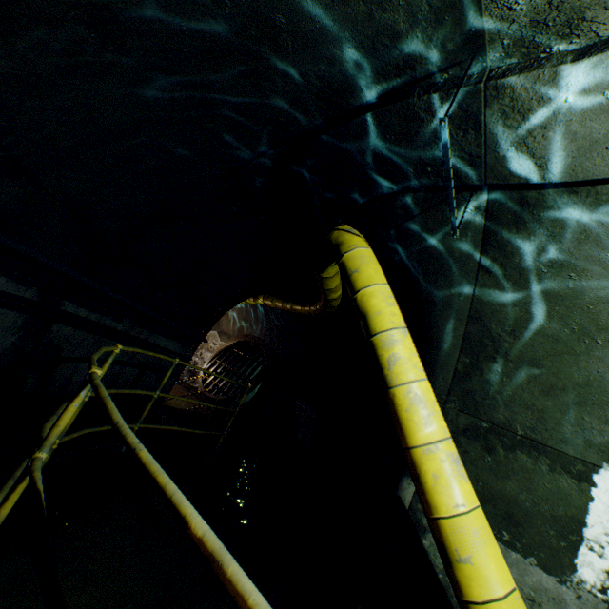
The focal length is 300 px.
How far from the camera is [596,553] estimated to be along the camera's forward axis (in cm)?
243

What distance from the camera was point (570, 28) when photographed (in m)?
1.51

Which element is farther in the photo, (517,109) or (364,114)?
(364,114)

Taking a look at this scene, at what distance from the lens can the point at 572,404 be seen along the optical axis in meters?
2.76

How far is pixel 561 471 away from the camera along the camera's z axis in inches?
108

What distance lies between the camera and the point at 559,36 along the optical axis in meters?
1.56

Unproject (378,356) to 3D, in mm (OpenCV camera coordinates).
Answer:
(677, 476, 2795)

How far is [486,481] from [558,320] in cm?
170

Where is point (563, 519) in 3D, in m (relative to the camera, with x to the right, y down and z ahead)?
(2.23, 1.85, 2.62)

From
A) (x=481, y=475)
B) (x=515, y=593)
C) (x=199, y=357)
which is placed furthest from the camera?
(x=199, y=357)

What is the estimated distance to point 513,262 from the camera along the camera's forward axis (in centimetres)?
282

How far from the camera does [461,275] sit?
319 centimetres

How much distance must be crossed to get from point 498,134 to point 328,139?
1.35 m

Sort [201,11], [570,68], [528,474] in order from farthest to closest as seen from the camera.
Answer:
1. [528,474]
2. [201,11]
3. [570,68]

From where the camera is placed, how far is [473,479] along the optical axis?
3.07 m

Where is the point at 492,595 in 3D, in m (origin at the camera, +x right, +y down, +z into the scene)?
(1.23, 1.90, 1.99)

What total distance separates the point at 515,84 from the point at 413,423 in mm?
2373

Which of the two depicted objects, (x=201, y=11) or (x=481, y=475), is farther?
(x=481, y=475)

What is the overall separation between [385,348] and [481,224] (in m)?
1.45

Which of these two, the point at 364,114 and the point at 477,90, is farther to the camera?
the point at 364,114

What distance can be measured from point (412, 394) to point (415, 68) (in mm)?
2372

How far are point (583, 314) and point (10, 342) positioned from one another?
5.98m

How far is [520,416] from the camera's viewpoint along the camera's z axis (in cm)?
301
